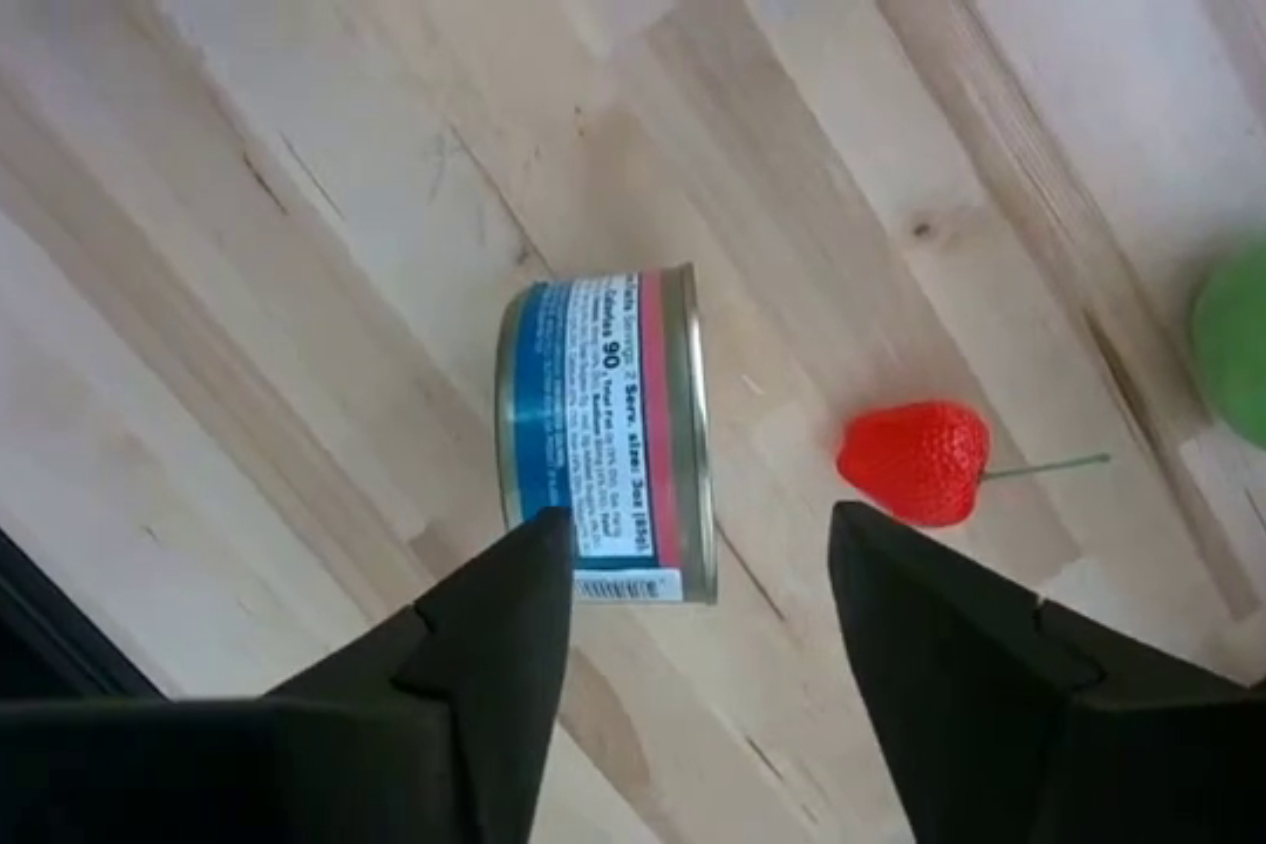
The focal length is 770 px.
Suppose the can @ (599, 413) is pushed on its left side, camera view. Does it slide toward the stem @ (1096, 458)?
Options: no | yes
yes
If this picture were rotated 180 degrees, would the stem @ (1096, 458) end up to the right or left of the can @ (599, 413)?
Options: left | right
left
